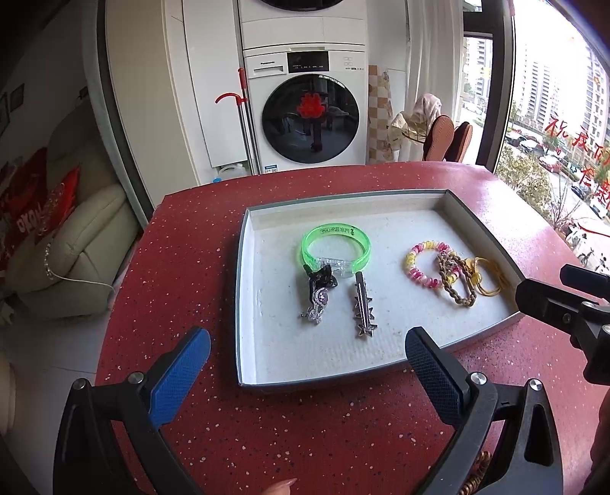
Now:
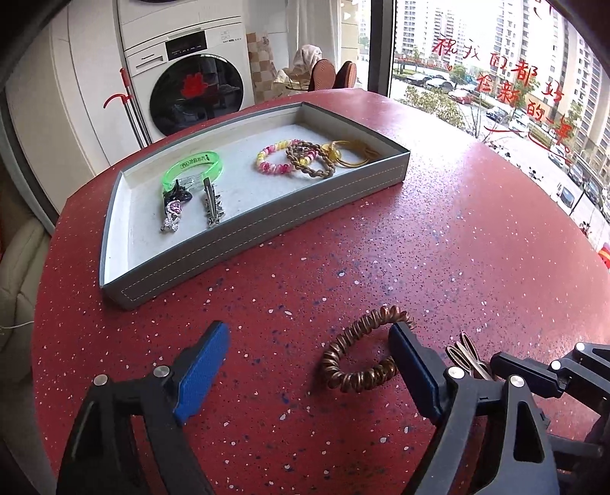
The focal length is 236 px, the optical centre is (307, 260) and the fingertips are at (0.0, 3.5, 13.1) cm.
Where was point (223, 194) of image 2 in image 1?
[373, 296]
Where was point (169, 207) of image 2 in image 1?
[317, 296]
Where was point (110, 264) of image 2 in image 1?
[242, 346]
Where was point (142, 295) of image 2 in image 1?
[277, 391]
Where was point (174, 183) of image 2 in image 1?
[322, 265]
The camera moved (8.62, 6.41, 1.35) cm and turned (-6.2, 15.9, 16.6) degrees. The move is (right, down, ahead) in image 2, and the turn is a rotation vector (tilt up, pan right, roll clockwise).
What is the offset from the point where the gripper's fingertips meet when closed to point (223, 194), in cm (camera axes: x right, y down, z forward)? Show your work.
Same point in image 1: (373, 296)
Lens distortion: too large to triangulate
Depth ~ 21.5 cm
Right of the camera ~ -8.3 cm
Down from the camera ~ -6.5 cm
Offset = (right, down, depth) - fingertips = (-8.3, -6.5, 21.5) - (0.0, 3.5, 13.1) = (-8.3, -10.0, 8.4) cm
Would closing now pinch that exact spot? no
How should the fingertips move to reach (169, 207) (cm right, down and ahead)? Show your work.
Same point in image 1: (317, 296)
Lens distortion: too large to triangulate
Depth ~ 18.9 cm
Right of the camera ~ -12.9 cm
Down from the camera ~ -5.0 cm
Offset = (right, down, depth) - fingertips = (-12.9, -5.0, 18.9) - (0.0, 3.5, 13.1) = (-12.9, -8.5, 5.8) cm
Would closing now pinch that exact spot? no
